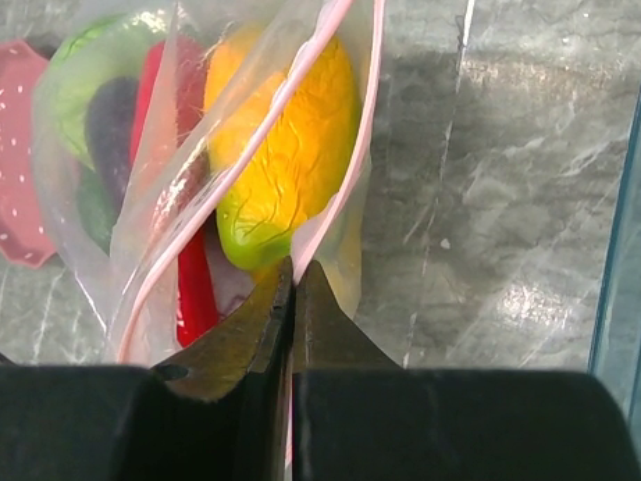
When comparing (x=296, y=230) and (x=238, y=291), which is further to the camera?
(x=238, y=291)

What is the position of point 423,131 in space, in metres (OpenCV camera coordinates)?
(0.052, -0.056, 0.276)

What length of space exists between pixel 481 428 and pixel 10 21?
23.03 inches

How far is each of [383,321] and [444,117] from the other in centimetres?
11.6

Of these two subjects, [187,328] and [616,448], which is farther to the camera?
[187,328]

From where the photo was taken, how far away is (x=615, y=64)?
22.3 centimetres

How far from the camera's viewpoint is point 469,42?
0.255 meters

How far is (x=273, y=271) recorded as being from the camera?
0.132m

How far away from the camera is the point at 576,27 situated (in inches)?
8.99

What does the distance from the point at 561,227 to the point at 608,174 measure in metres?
0.030

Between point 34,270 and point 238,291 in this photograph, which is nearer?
point 238,291

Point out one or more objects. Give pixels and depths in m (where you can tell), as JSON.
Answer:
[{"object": "zipper", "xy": [376, 42]}, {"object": "red chili", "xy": [192, 292]}, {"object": "food", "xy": [292, 139], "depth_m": 0.190}, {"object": "zip-top bag", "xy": [209, 28]}]

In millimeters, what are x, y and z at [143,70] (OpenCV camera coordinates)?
(-87, -83, 261)

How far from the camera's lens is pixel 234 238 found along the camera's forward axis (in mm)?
188

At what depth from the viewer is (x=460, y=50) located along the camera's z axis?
0.846 ft

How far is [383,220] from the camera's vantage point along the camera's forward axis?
0.975 ft

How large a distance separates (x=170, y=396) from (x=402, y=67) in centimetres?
26.2

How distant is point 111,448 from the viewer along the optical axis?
0.032 m
